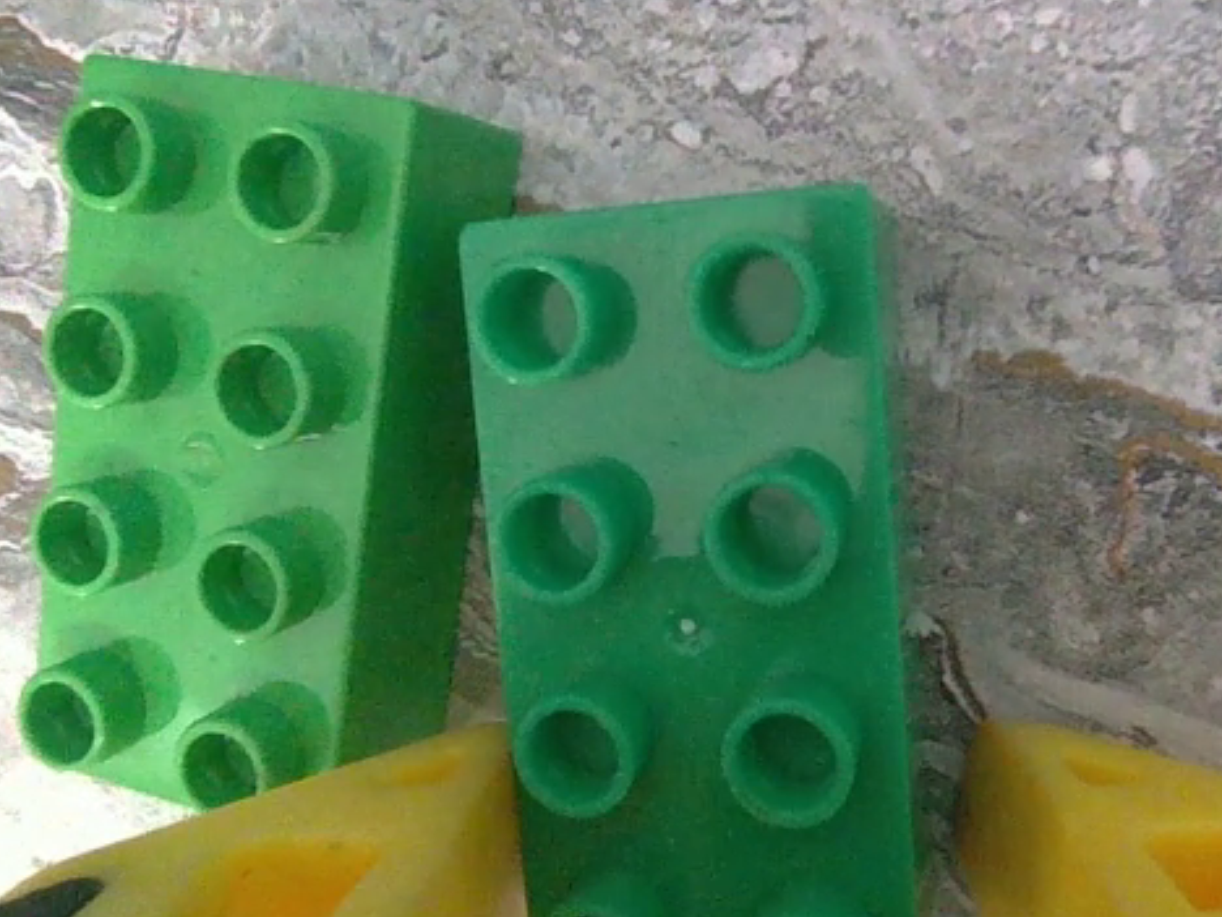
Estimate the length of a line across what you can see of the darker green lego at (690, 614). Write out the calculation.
True span ≈ 3.1 cm
Endpoints: (499, 630), (900, 598)
Span in pixels = √((900 - 499)² + (630 - 598)²) = 402 px
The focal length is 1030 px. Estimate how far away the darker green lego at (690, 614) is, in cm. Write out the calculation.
Depth = focal length × true span / span in pixels = 1030 × 3.1 / 402 = 7.9 cm
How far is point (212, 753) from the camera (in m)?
0.089
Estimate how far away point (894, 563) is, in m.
0.075
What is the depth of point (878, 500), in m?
0.074
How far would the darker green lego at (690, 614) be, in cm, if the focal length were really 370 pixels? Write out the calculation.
Depth = focal length × true span / span in pixels = 370 × 3.1 / 402 = 2.9 cm
